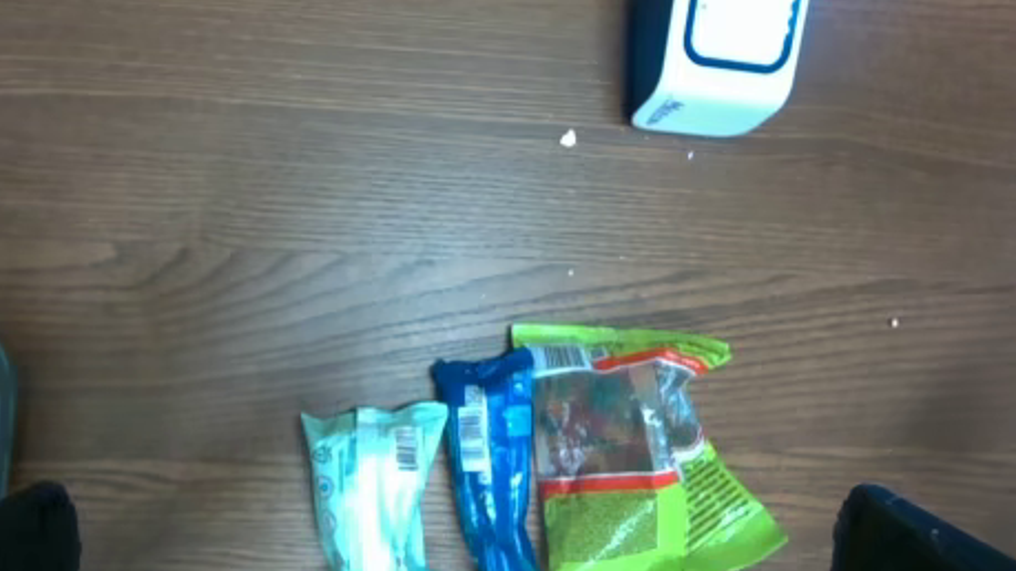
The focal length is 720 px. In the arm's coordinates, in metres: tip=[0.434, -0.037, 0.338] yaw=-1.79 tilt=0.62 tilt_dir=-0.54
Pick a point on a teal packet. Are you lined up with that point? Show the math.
Teal packet: pixel (370, 445)
Going straight down, the gripper lands at: (313, 396)
Error right in the picture ≈ 0.030 m
Error up in the picture ≈ -0.025 m
Picture right, in the arm's axes = (cos(yaw), sin(yaw)) = (cos(-1.79), sin(-1.79)) = (-0.217, -0.976)
Picture up, in the arm's axes = (-sin(yaw), cos(yaw)) = (0.976, -0.217)
Move = error right × picture right + error up × picture up = 0.030 × (-0.217, -0.976) + (-0.025) × (0.976, -0.217) = (-0.031, -0.024) m
New position = tip + move = (0.434, -0.037) + (-0.031, -0.024) = (0.403, -0.061) m
Length of the move = √((-0.031)² + (-0.024)²) = 0.039 m
Lined up (within 0.02 m)? 0.039 ≥ 0.02, so no
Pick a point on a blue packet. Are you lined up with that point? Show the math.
Blue packet: pixel (483, 388)
Going straight down, the gripper lands at: (313, 396)
Error right in the picture ≈ 0.097 m
Error up in the picture ≈ 0.006 m
Picture right, in the arm's axes = (cos(yaw), sin(yaw)) = (cos(-1.79), sin(-1.79)) = (-0.217, -0.976)
Picture up, in the arm's axes = (-sin(yaw), cos(yaw)) = (0.976, -0.217)
Move = error right × picture right + error up × picture up = 0.097 × (-0.217, -0.976) + 0.006 × (0.976, -0.217) = (-0.015, -0.096) m
New position = tip + move = (0.434, -0.037) + (-0.015, -0.096) = (0.419, -0.133) m
Length of the move = √((-0.015)² + (-0.096)²) = 0.097 m
Lined up (within 0.02 m)? 0.097 ≥ 0.02, so no
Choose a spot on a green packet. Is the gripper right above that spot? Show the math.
Green packet: pixel (656, 523)
Going straight down, the gripper lands at: (313, 396)
Error right in the picture ≈ 0.197 m
Error up in the picture ≈ -0.071 m
Picture right, in the arm's axes = (cos(yaw), sin(yaw)) = (cos(-1.79), sin(-1.79)) = (-0.217, -0.976)
Picture up, in the arm's axes = (-sin(yaw), cos(yaw)) = (0.976, -0.217)
Move = error right × picture right + error up × picture up = 0.197 × (-0.217, -0.976) + (-0.071) × (0.976, -0.217) = (-0.112, -0.177) m
New position = tip + move = (0.434, -0.037) + (-0.112, -0.177) = (0.322, -0.214) m
Length of the move = √((-0.112)² + (-0.177)²) = 0.209 m
Lined up (within 0.02 m)? 0.209 ≥ 0.02, so no
